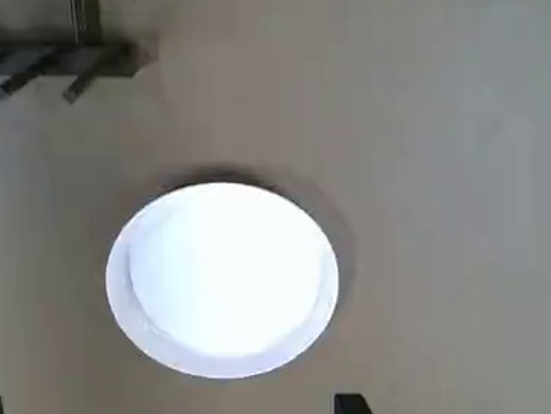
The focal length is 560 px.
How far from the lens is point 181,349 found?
1.594 feet

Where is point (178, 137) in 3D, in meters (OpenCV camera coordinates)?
(-0.072, -0.051, 0.405)

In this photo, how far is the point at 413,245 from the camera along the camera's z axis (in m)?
0.459

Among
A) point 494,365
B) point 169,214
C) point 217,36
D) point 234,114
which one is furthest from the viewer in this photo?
point 494,365

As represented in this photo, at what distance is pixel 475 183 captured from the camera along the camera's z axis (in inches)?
17.26

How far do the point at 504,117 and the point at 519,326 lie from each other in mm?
190

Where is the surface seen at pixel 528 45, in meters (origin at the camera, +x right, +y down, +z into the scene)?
(0.168, -0.109, 0.396)

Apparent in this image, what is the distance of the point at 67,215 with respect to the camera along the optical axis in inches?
16.76

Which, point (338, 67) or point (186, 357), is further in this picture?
point (186, 357)

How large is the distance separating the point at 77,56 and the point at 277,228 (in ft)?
0.644

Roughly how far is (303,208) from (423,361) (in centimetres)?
18.7

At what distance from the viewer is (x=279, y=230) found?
444 mm

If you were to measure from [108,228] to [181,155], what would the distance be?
87 mm

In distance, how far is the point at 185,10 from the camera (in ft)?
1.204

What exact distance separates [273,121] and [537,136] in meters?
0.190

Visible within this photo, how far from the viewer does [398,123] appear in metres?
0.413

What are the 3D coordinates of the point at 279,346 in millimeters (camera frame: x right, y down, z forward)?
(2, 121, 489)

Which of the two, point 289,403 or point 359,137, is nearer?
point 359,137

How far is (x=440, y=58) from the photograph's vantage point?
39.5 centimetres

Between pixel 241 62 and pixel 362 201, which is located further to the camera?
pixel 362 201

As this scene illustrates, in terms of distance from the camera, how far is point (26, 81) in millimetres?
313

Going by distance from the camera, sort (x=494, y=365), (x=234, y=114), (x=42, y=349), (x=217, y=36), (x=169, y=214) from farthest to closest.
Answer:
(x=494, y=365)
(x=42, y=349)
(x=169, y=214)
(x=234, y=114)
(x=217, y=36)

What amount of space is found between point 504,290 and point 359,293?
11.7 centimetres
